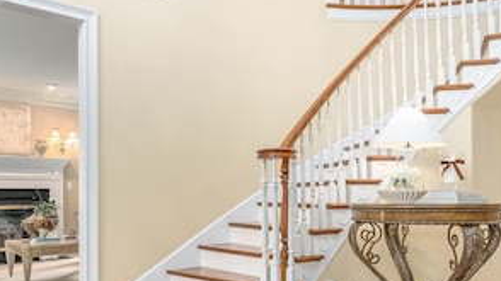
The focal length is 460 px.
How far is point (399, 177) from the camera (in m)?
2.821
